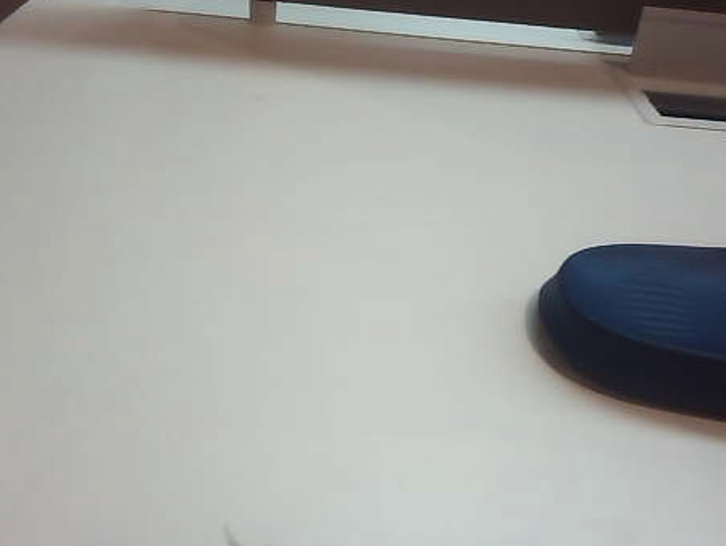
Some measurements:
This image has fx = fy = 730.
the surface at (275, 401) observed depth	284 mm
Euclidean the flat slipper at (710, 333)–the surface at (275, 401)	178 mm
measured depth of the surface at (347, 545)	234 mm
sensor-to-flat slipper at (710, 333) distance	298 mm
